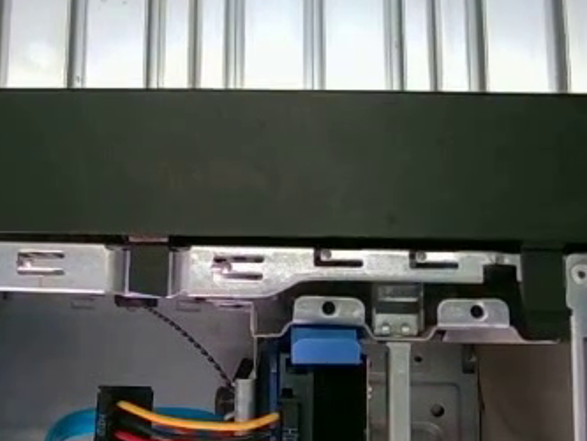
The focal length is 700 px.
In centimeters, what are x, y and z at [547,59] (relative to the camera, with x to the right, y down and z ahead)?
(12.5, -7.9, 35.6)

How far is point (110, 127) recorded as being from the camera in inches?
6.39

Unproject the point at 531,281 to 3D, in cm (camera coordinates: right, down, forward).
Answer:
(5.5, 1.4, 16.4)

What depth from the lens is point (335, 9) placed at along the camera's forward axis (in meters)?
0.357

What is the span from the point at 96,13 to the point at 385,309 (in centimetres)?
25.2

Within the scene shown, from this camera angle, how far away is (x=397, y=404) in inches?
6.71

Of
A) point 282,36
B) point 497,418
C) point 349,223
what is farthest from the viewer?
point 282,36

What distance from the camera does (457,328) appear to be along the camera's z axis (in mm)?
176

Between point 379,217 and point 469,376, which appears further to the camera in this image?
point 469,376

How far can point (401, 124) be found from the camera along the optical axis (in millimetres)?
164

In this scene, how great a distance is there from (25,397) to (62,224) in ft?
0.630

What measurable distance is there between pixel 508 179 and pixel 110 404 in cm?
11.0

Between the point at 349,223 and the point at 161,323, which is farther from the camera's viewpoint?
the point at 161,323

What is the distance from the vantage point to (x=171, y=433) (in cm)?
17.0

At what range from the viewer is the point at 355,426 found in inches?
6.71

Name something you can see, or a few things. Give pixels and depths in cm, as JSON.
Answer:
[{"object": "disk", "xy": [321, 424], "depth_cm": 17.0}]

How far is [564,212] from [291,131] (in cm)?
6.4

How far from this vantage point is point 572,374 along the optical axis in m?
0.163
